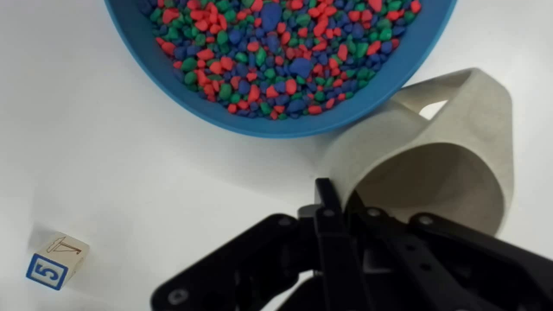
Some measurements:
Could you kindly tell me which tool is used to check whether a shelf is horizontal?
A spirit level
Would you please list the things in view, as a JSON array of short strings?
["blue bowl", "red, green and blue pebbles", "off-white mug", "wooden block", "black gripper"]
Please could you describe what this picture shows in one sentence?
A black gripper is at an off-white mug lying tipped over on a white surface, beside a blue bowl of red, green and blue pebbles and a small wooden block.
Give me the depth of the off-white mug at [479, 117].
roughly 142 millimeters
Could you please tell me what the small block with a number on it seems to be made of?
The small block seems to be made of wood.
